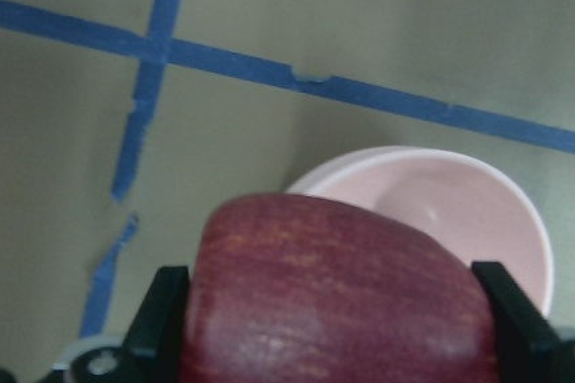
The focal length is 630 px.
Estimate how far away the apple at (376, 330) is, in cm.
12.8
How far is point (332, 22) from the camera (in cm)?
25.2
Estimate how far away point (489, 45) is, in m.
0.268
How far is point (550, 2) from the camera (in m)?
0.268
